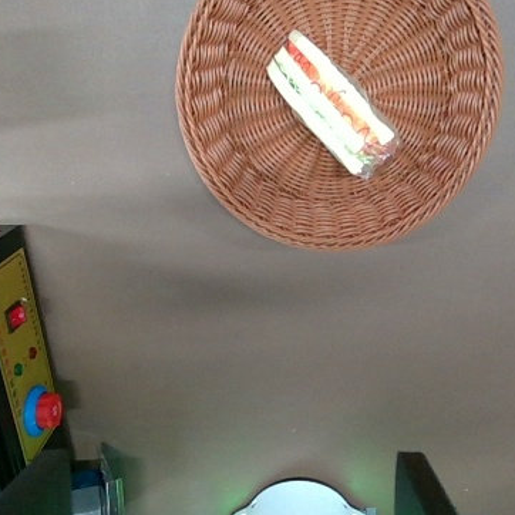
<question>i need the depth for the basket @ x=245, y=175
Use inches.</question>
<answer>22.0 in</answer>
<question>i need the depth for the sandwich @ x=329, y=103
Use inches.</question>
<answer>18.3 in</answer>
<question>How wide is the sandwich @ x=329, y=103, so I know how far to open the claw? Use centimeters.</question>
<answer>5.1 cm</answer>
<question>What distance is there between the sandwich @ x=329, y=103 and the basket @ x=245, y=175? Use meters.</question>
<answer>0.129 m</answer>
